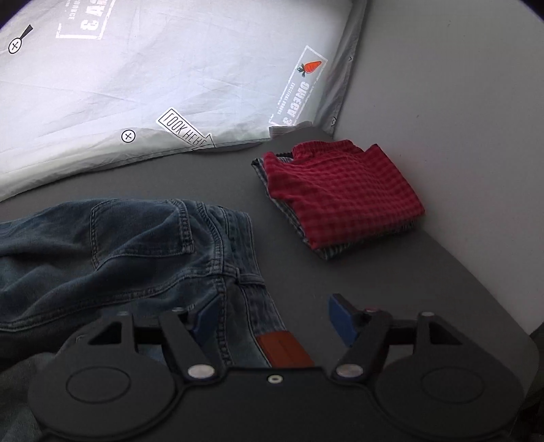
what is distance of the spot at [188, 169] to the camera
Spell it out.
forty-five centimetres
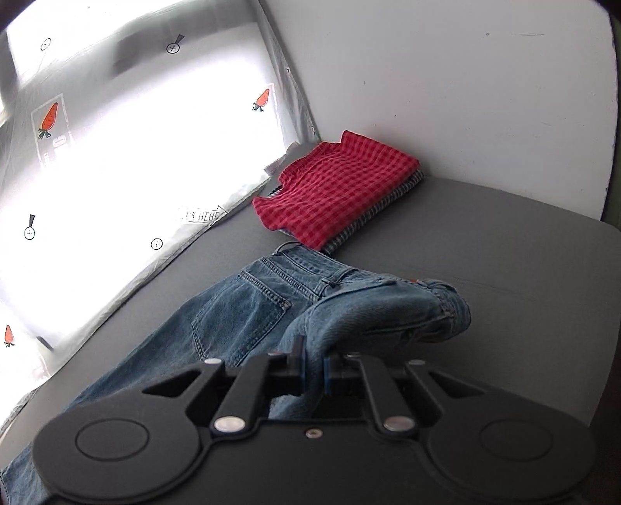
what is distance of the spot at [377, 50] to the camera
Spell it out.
forty-one centimetres
